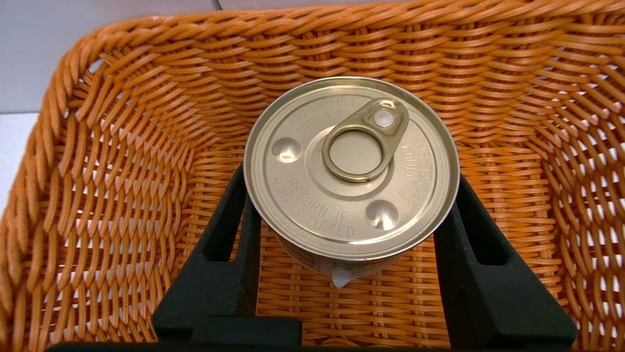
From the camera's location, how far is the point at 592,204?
0.161 m

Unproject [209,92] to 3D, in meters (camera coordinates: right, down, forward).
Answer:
(-0.063, -0.051, 0.187)

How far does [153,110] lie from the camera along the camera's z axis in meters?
0.186

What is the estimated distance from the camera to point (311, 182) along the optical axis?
96mm

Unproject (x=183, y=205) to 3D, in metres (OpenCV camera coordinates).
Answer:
(-0.087, 0.018, 0.209)

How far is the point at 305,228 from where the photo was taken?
0.089 metres

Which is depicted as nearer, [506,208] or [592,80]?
[592,80]

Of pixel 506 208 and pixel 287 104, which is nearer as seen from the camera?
pixel 287 104

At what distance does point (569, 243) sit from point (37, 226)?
0.264m

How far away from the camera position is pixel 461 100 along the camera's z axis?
182mm

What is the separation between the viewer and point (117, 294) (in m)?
0.165

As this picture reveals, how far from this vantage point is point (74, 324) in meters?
0.143

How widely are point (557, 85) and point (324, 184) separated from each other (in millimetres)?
153

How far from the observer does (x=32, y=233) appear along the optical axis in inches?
5.31

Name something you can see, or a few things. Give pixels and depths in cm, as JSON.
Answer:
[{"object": "short tin", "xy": [352, 165], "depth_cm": 9.5}]

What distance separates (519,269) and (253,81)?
0.151 metres

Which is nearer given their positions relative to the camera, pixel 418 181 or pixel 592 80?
pixel 418 181
